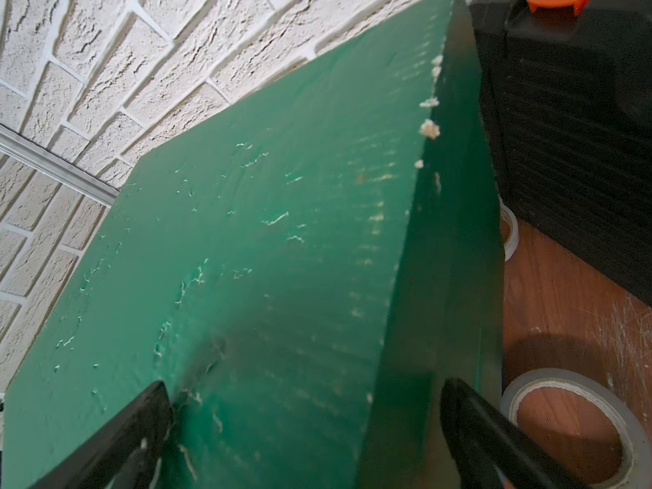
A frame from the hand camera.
what move, relative to the hand itself, reaches the black tool case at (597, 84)
Give it in cm. Roughly is fine.
right by 16, then up by 9, then forward by 12
How far forward until the jaws are level with the grey tape roll at (564, 381) (cm)? Roughly is fine. Just the number.
11
State whether the grey tape roll at (564, 381) appears left or right of the gripper.
right
